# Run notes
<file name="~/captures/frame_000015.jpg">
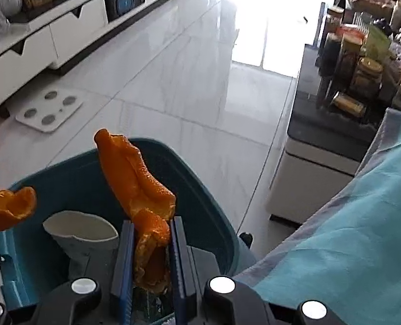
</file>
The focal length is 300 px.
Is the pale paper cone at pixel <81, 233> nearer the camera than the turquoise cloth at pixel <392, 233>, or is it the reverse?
turquoise cloth
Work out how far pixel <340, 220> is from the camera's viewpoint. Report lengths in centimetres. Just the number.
20.5
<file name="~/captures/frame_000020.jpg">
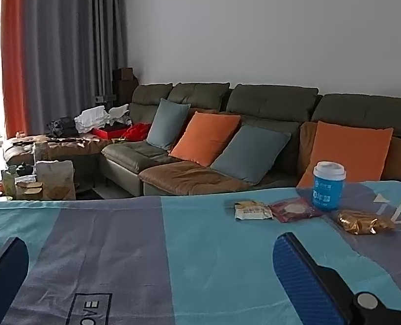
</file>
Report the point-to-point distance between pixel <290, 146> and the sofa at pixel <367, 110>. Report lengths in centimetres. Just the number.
48.8
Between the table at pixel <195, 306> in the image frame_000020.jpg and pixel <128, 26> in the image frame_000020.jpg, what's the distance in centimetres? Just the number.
408.4
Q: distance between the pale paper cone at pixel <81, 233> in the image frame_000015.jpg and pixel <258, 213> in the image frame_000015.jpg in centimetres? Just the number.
82.7
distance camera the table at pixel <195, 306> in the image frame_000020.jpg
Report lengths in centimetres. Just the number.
27.0
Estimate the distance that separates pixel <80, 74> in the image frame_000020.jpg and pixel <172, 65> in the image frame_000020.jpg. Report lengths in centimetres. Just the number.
136.3
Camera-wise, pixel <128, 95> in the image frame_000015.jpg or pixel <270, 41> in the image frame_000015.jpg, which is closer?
pixel <128, 95> in the image frame_000015.jpg
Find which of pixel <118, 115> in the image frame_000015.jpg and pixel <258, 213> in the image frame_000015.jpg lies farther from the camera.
pixel <118, 115> in the image frame_000015.jpg
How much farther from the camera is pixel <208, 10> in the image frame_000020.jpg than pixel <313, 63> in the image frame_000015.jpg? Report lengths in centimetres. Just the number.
149.3
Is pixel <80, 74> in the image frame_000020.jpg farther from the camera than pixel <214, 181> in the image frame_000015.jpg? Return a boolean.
True
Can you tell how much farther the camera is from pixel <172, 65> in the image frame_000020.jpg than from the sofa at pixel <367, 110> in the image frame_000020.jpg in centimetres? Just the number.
166.9
